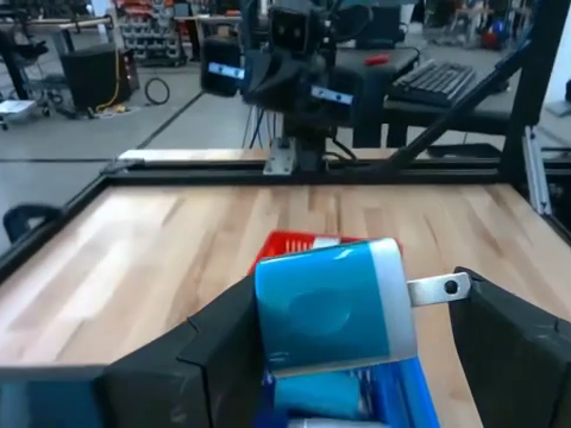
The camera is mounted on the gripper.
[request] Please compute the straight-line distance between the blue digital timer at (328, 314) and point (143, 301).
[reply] around 412 mm
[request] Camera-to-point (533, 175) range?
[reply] around 581 mm
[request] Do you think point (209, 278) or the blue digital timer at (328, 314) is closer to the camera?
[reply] the blue digital timer at (328, 314)
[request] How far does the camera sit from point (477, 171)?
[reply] around 660 mm
